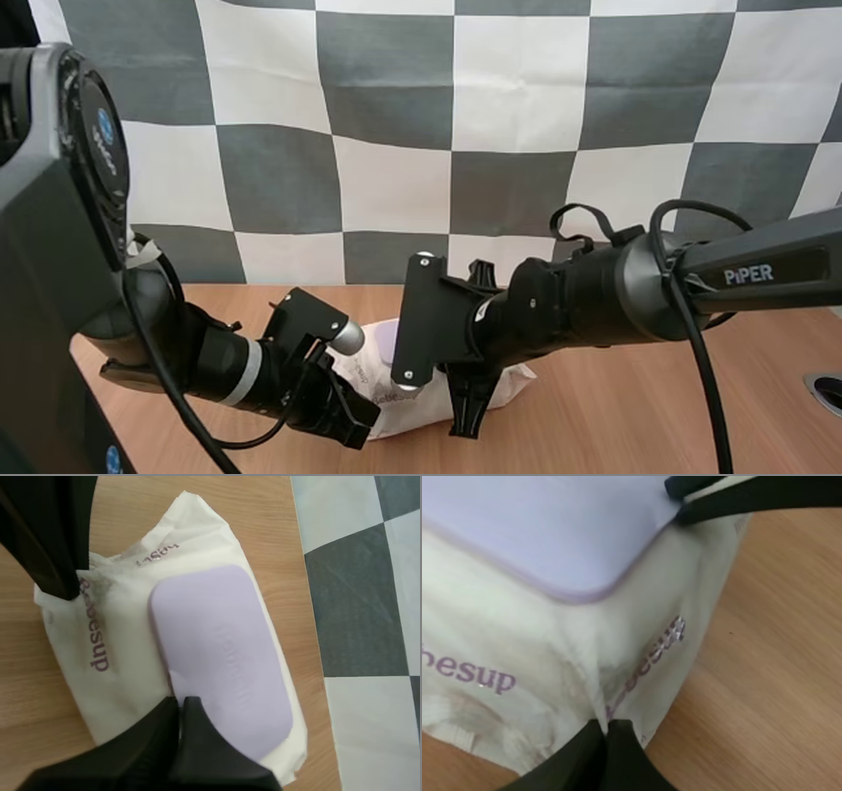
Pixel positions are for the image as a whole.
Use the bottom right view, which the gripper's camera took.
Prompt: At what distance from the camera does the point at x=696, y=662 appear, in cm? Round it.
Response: Close to 19 cm.

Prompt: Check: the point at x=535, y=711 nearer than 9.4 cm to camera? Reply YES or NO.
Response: NO

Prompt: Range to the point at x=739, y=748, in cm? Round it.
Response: About 17 cm.

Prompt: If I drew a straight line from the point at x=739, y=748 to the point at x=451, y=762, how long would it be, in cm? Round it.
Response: The distance is about 14 cm.

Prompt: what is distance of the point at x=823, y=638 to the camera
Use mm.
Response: Looks like 216 mm.

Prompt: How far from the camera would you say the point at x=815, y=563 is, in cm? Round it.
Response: 25 cm or so.

